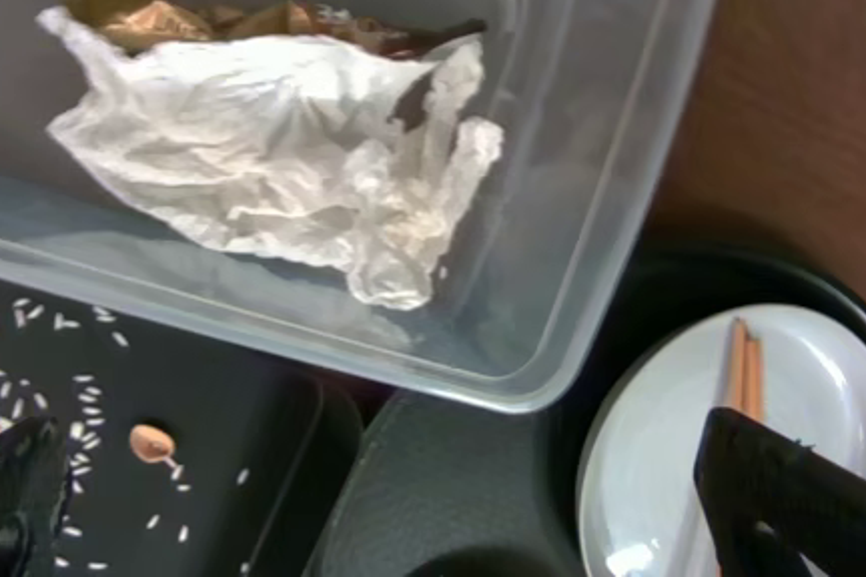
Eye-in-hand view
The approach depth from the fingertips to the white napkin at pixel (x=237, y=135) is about 16.0 centimeters.
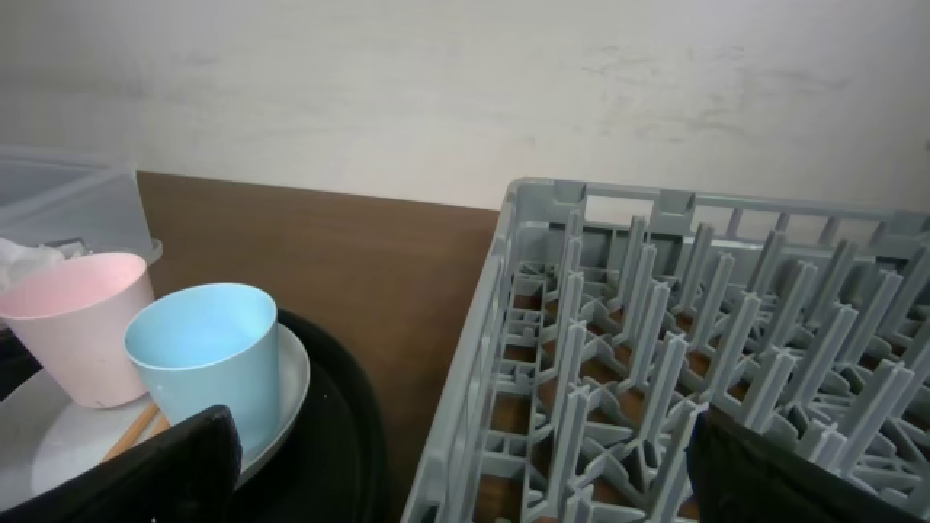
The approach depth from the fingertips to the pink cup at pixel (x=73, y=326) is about 15.4 centimeters.
